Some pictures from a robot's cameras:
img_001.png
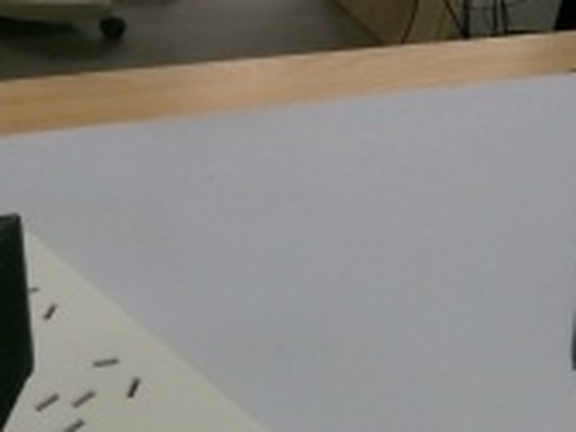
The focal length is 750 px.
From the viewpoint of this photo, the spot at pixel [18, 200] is 13.2 in away.
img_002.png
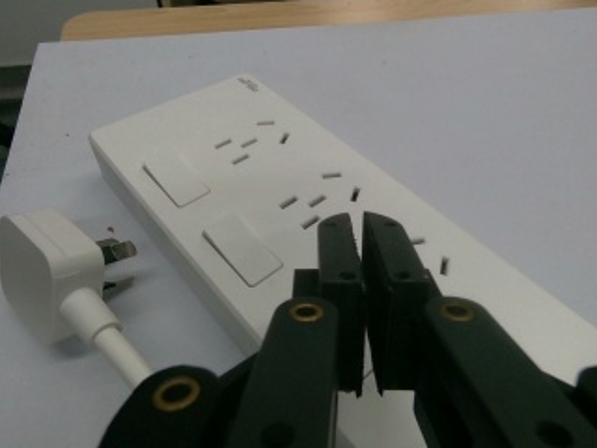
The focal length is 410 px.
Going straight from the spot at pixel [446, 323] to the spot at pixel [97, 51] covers 11.2 in.
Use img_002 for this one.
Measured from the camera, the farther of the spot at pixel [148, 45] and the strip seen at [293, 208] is the spot at pixel [148, 45].
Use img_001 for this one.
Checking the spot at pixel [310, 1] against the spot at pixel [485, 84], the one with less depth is the spot at pixel [485, 84].
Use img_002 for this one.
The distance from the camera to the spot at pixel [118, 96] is 9.3 in.
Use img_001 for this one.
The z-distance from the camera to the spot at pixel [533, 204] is 15.4 in.
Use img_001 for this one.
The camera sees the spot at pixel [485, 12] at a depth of 77.6 in.
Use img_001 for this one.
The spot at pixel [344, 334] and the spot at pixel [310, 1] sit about 80.6 in from each other.
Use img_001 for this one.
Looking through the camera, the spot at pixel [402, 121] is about 17.4 in away.
